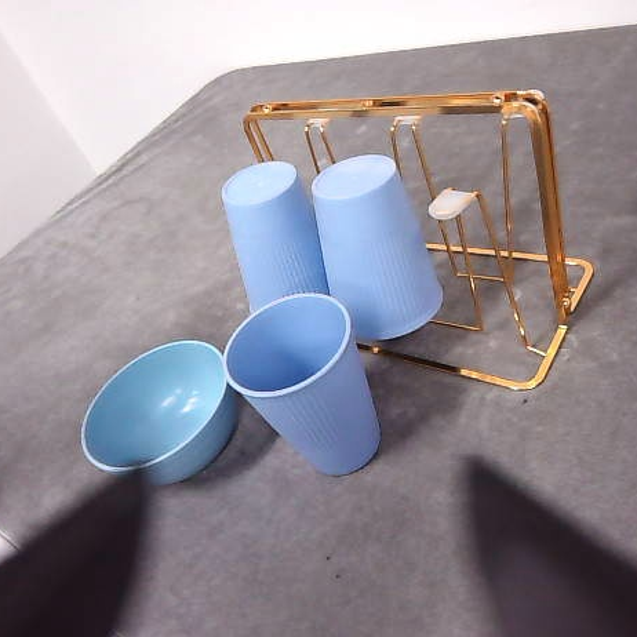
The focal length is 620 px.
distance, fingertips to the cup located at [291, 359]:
303 mm
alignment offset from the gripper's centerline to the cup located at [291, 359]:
left: 9 mm, then down: 101 mm
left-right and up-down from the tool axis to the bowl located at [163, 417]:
left: 116 mm, then down: 180 mm
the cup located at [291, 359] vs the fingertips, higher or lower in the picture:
higher
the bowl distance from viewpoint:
509 mm
